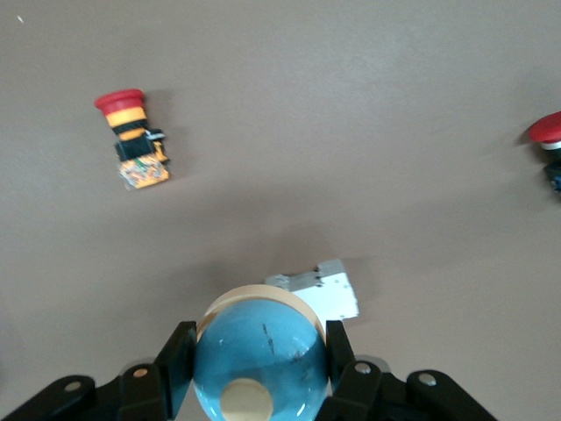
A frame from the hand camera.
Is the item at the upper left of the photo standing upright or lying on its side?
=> It is lying on its side.
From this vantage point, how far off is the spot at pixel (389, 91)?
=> 28.8 centimeters
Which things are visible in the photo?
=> Black gripper fingers, a rounded blue object with a cream rim, two red-topped objects, and a white and grey block-like object
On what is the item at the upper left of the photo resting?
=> On a plain grey surface
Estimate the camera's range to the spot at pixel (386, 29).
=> 27.8 centimeters
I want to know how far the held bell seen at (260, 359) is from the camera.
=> 12.6 centimeters
